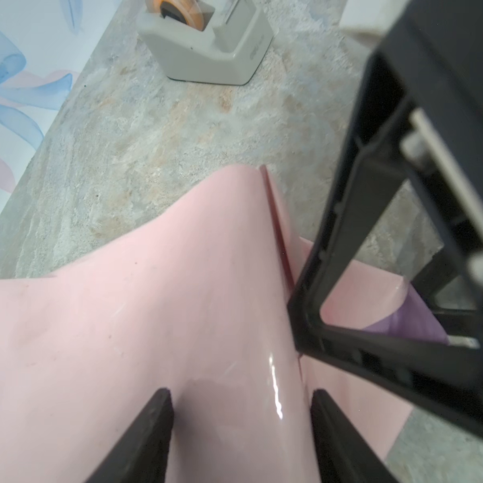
Q1. Can you tell me the distance from the gripper's fingers to the wrapping paper at (163, 310)?
A1. around 2.0 inches

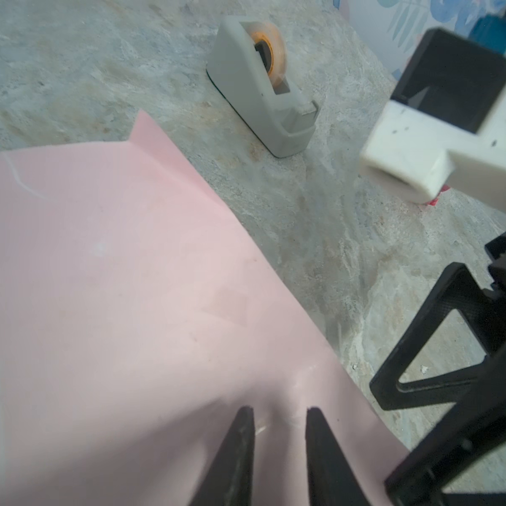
Q2. Can you tell me the distance from the gripper's fingers to the tape roll?
A2. around 10.9 inches

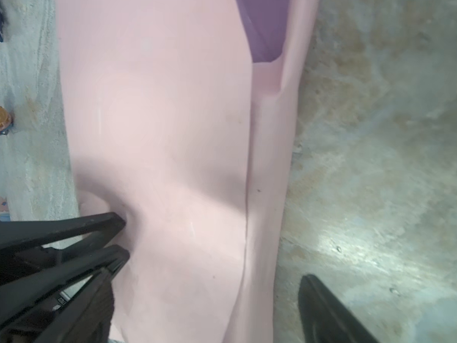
Q3. Can you tell me the distance from the gripper's fingers to the wrapping paper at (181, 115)?
A3. around 2.7 inches

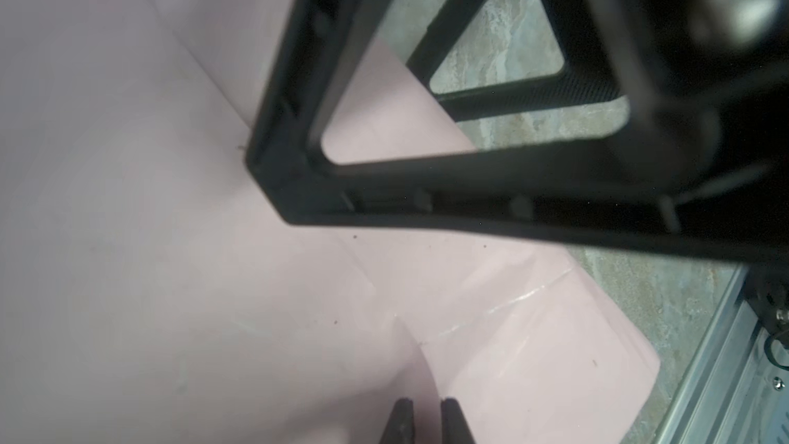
Q4. Can you tell me the distance from the gripper's fingers to the wrapping paper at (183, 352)?
A4. around 2.5 inches

